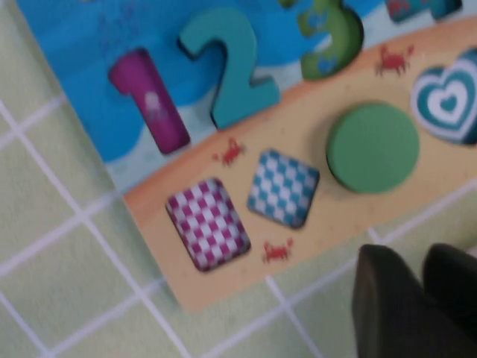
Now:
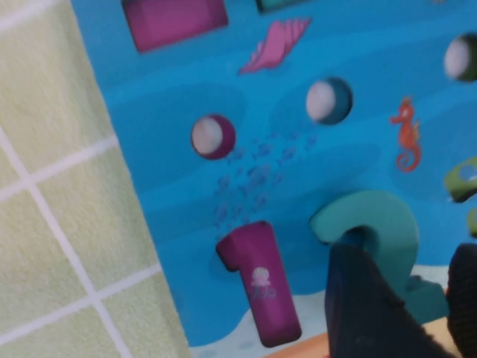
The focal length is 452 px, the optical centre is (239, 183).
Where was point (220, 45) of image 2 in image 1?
out of view
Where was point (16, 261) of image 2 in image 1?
out of view
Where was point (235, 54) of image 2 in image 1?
out of view
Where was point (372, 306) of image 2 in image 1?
on the gripper
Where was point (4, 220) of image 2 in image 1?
out of view
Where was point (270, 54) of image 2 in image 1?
out of view
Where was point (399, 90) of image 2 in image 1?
out of view
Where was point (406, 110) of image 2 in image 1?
out of view
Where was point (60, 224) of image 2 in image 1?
out of view
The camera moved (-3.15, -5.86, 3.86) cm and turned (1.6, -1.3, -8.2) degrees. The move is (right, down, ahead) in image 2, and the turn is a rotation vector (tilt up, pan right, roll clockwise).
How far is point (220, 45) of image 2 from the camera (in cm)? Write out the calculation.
In image 1: out of view, so can't triangulate
Depth: about 12.6 cm
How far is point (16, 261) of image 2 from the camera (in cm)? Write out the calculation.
In image 1: out of view, so can't triangulate
Depth: about 14.5 cm
